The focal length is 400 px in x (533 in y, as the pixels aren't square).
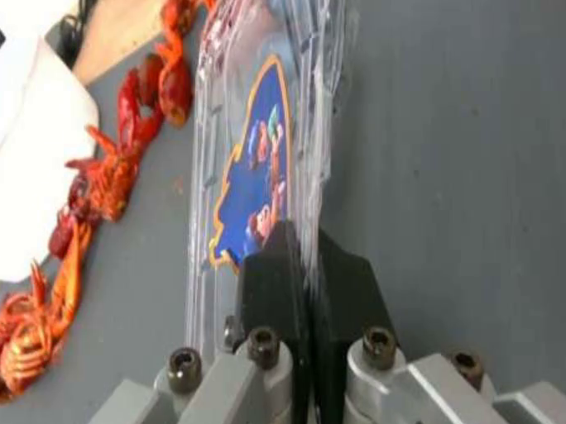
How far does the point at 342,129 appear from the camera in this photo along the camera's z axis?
0.24 m

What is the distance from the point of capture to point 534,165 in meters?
0.17

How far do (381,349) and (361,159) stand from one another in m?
0.14

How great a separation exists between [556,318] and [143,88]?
0.32 meters

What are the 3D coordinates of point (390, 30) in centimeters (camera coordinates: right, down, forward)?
(6.3, -8.1, 24.5)

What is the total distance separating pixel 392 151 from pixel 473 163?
0.04 meters

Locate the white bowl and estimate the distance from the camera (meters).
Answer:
[22, 173], 0.356 meters

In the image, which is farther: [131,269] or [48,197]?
[48,197]

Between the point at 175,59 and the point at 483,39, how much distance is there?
0.793 ft

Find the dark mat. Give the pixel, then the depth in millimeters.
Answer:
[510,138], 180 millimeters

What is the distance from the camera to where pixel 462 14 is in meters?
0.22

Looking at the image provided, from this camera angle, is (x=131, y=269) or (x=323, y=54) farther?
(x=131, y=269)

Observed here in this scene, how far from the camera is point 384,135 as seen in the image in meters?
0.22

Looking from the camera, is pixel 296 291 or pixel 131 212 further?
pixel 131 212

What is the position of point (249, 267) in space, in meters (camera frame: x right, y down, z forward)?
(-0.010, 0.012, 0.113)

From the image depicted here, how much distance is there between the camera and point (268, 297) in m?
0.10

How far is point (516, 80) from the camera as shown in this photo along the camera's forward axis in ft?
0.62

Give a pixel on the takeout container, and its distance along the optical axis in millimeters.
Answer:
(271,113), 144 millimeters

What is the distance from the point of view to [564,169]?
16.3cm

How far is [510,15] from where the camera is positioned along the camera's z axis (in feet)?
0.66
